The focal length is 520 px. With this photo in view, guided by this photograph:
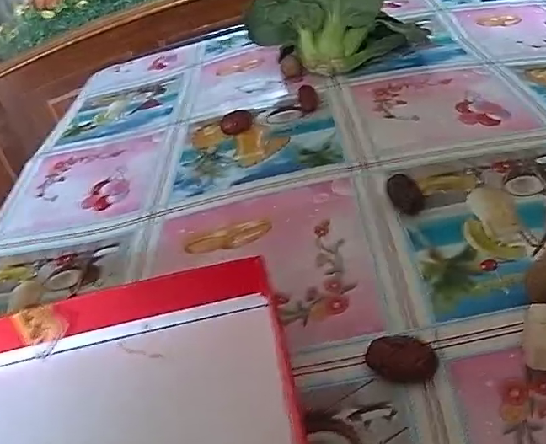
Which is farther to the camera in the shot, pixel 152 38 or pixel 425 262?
pixel 152 38

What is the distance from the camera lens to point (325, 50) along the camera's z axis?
1.468 feet

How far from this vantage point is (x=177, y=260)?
30.2cm

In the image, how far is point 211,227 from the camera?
12.53 inches

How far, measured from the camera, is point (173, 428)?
0.20 m

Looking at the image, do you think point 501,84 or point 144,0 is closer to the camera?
point 501,84

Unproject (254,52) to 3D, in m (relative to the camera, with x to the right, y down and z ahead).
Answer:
(-0.022, -0.193, 0.568)

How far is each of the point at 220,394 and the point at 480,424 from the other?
108 mm

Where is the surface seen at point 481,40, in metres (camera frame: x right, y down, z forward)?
(0.209, -0.196, 0.484)

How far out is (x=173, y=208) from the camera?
0.35 m

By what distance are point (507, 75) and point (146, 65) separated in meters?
0.44

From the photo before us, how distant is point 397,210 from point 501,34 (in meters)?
0.33

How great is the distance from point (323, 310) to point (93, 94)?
0.47m

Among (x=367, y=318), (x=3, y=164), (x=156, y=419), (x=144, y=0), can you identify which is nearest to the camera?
(x=156, y=419)

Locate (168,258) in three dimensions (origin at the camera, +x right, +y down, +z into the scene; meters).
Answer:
(-0.062, 0.021, 0.306)

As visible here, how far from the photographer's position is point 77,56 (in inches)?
49.62

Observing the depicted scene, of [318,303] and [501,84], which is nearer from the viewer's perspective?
[318,303]

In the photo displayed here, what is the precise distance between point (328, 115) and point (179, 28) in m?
0.97

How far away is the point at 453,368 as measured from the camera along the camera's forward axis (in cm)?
19.8

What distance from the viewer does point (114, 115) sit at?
1.716 ft

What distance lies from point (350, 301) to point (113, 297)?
114mm

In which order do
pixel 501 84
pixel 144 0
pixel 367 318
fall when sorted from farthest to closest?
1. pixel 144 0
2. pixel 501 84
3. pixel 367 318

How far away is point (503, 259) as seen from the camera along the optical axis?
0.24 m
